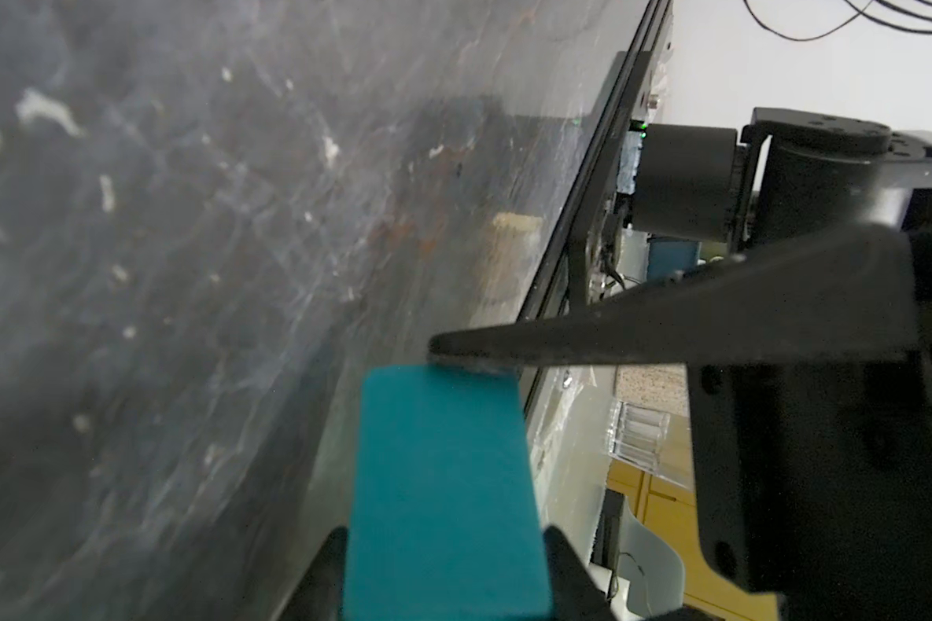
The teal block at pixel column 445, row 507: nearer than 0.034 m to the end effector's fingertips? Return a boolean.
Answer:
True
